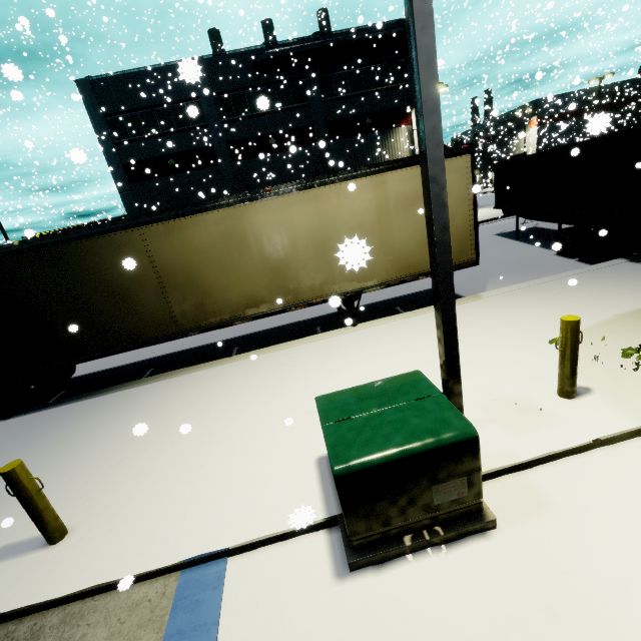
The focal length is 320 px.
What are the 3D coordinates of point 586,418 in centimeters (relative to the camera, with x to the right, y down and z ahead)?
(332, 122, 400)

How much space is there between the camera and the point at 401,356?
6.51m

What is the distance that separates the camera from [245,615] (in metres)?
2.89

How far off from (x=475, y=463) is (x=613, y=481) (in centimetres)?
170

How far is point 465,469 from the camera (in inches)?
117

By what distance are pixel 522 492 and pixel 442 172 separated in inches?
136

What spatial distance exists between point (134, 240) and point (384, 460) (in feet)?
22.4

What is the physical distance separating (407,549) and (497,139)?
65.0m

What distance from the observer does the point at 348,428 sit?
10.7 feet

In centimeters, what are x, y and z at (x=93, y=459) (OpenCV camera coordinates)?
(-383, 234, 541)

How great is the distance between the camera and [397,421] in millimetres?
3199

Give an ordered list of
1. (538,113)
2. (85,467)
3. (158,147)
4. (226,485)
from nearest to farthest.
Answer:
(226,485), (85,467), (158,147), (538,113)

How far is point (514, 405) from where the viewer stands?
4.49 metres

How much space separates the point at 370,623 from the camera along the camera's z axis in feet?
8.71

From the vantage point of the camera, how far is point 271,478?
4.15m

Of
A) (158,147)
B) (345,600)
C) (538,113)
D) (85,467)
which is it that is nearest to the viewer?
(345,600)

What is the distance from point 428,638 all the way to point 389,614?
327mm

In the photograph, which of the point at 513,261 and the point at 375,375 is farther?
the point at 513,261

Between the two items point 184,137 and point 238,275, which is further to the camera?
point 184,137

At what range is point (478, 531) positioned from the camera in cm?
313

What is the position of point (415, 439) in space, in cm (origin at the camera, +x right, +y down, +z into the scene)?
(87, 109, 294)

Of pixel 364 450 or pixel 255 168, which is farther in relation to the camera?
pixel 255 168

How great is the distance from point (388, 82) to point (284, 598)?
31.6 m
